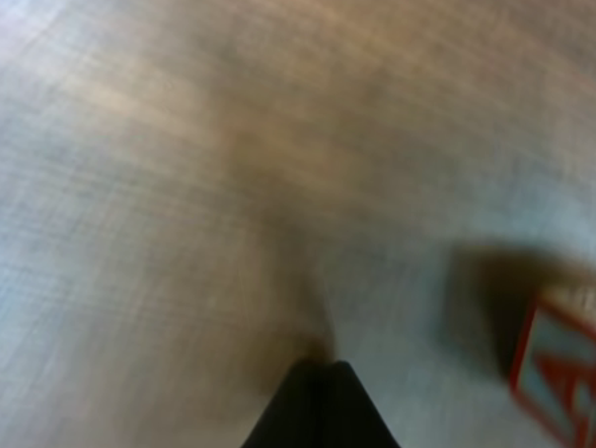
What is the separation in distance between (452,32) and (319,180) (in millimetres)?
38

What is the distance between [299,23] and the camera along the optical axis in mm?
78

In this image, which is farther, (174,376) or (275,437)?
(174,376)

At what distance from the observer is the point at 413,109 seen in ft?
0.279

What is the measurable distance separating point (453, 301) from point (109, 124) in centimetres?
8.1

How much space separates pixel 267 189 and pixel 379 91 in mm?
29

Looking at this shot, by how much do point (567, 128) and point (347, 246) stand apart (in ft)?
0.180

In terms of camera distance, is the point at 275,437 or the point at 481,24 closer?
the point at 275,437

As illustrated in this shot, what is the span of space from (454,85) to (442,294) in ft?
0.150

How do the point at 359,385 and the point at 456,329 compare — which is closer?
the point at 359,385

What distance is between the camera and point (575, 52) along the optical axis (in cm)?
8.7

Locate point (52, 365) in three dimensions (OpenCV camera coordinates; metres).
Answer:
(-0.049, 0.028, 0.088)

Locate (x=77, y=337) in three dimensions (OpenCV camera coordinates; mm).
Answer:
(-43, 22, 87)

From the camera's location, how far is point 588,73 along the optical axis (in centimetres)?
8.9

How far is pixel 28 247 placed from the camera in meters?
0.081

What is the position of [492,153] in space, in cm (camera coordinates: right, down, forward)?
(4.2, -1.5, 9.0)

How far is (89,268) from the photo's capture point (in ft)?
0.275

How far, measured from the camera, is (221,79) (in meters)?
0.078

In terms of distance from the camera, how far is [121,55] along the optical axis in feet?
0.245

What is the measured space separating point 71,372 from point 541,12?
0.389ft

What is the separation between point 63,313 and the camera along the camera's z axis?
86mm
